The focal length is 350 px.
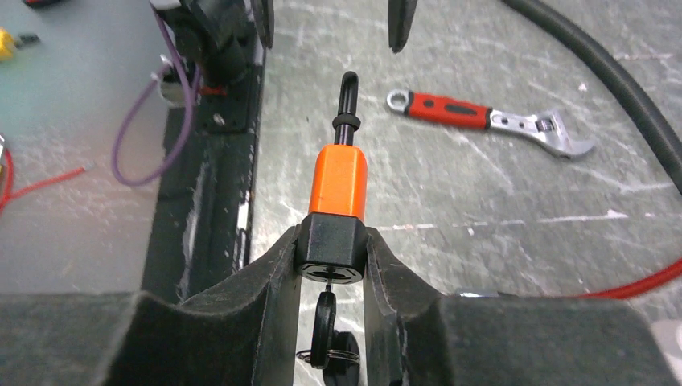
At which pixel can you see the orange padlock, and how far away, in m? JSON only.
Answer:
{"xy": [338, 181], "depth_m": 0.115}

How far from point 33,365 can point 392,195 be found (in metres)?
0.400

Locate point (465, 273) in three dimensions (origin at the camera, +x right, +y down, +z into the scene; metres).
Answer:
(0.129, 0.089, 0.380)

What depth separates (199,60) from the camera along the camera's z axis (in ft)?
1.380

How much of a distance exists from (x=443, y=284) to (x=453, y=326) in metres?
0.369

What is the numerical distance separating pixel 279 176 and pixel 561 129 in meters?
0.352

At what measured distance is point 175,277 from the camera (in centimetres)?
39.7

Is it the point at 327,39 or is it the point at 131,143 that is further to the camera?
the point at 327,39

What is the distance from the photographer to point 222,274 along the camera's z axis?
1.307 feet

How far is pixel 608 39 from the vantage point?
489 millimetres

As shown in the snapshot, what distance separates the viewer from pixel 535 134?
1.398ft

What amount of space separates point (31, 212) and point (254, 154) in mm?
294

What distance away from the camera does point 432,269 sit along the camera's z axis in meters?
0.384

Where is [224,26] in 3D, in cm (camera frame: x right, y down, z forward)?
(-14.1, -19.0, 39.9)

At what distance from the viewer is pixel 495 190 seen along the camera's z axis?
16.30 inches

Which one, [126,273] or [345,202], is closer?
[345,202]

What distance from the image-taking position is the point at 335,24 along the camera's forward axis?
0.535 metres

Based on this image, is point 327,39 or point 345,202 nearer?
point 345,202
